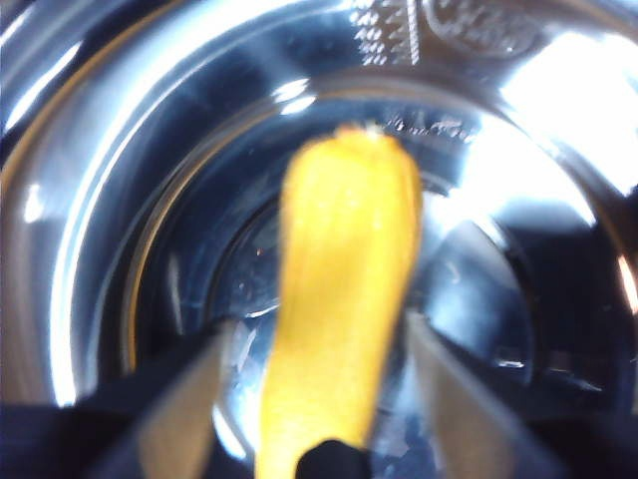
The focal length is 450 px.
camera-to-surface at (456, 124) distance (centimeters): 14.5
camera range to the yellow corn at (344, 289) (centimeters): 12.4
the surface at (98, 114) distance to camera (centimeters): 13.2
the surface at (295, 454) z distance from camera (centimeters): 12.4
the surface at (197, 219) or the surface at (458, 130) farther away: surface at (197, 219)
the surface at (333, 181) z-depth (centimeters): 12.8
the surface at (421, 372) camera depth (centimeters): 9.5
